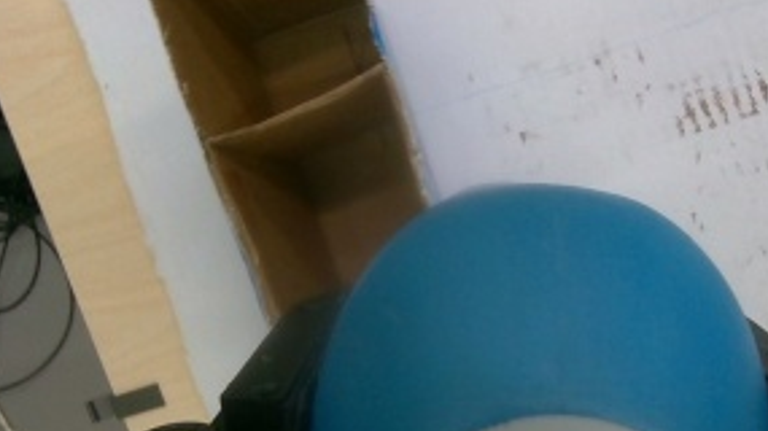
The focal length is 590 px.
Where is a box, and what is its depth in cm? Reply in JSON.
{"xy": [270, 41], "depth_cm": 43.1}
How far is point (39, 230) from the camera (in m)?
1.129
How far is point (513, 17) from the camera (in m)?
0.429
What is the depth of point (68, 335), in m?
1.160
